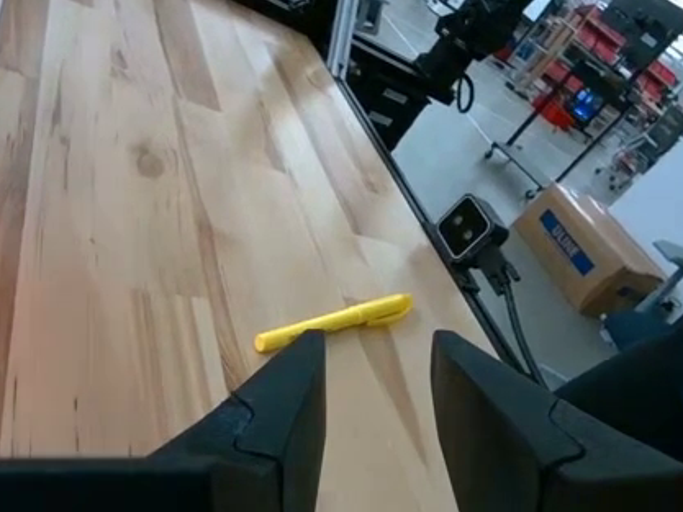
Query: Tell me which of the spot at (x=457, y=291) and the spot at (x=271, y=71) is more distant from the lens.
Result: the spot at (x=271, y=71)
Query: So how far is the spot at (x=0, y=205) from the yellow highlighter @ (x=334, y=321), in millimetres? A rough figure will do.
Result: approx. 184mm
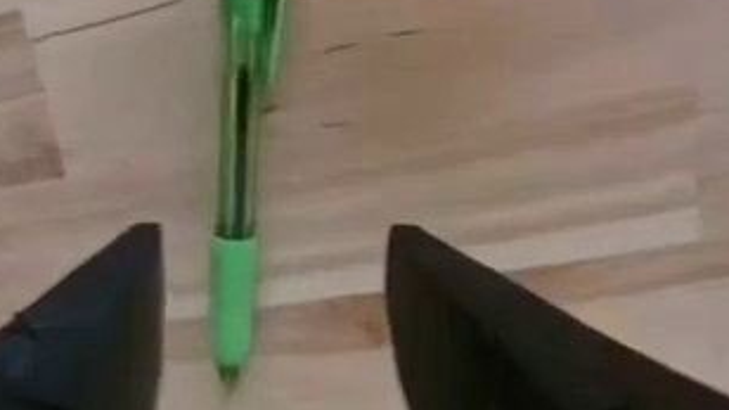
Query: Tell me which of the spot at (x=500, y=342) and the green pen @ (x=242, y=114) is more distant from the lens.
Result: the green pen @ (x=242, y=114)
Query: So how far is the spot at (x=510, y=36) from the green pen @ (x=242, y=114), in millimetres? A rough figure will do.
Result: approx. 66mm
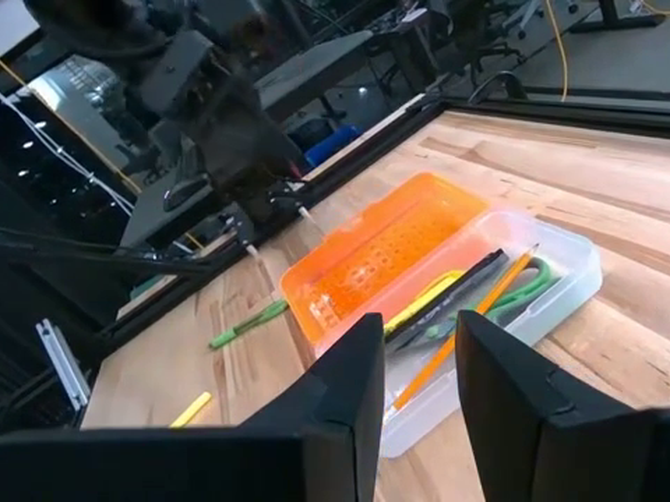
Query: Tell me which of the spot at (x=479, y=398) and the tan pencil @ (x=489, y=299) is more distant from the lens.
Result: the tan pencil @ (x=489, y=299)
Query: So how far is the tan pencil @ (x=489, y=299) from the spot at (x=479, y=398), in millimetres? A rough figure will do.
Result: approx. 284mm
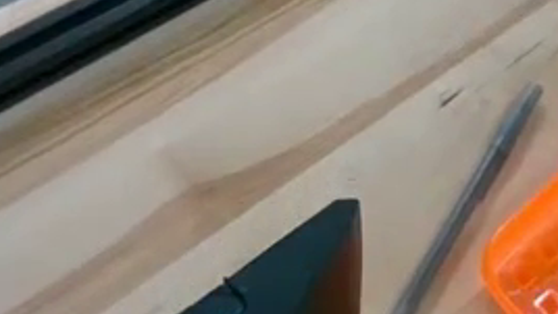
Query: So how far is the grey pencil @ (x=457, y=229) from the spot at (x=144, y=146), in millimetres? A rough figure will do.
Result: approx. 141mm
